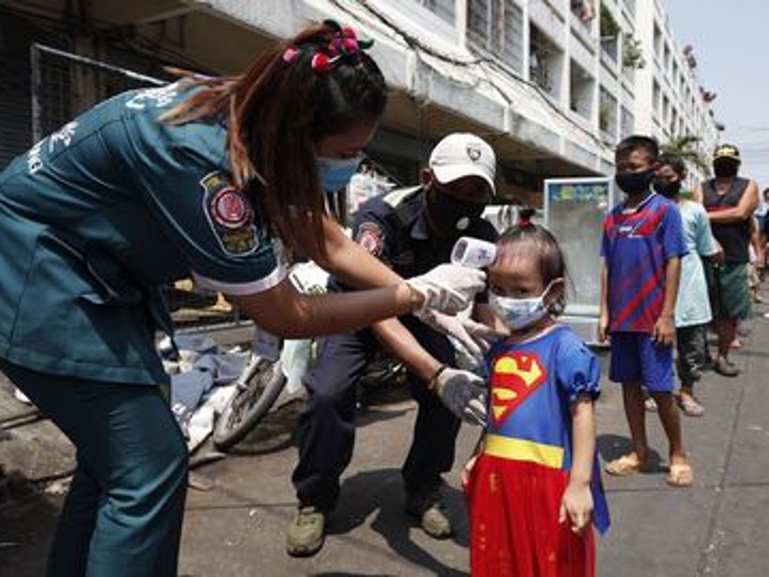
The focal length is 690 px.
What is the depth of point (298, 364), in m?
3.832
